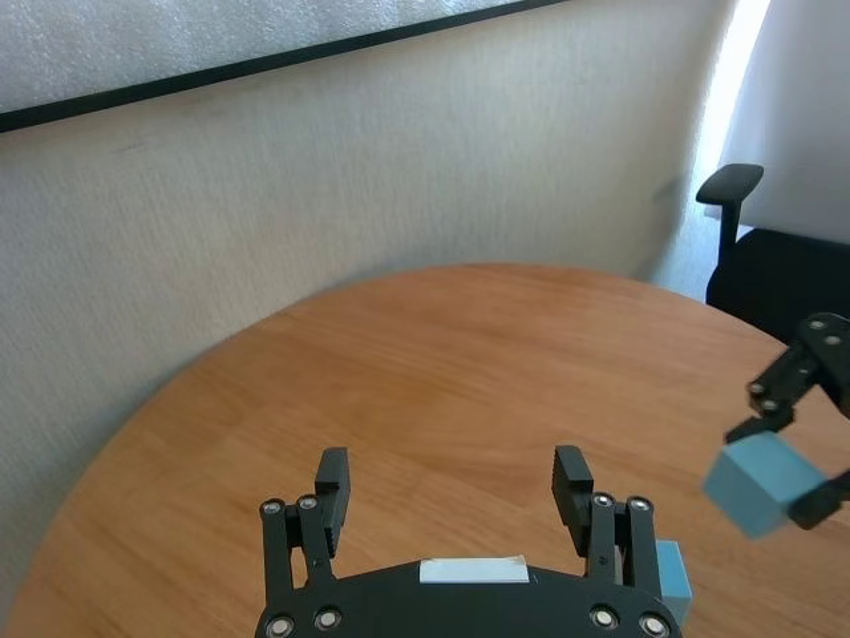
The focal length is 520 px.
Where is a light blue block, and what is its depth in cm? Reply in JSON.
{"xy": [760, 475], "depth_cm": 22.0}
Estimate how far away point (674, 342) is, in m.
0.46
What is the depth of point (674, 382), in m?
0.41
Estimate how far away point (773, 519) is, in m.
0.22
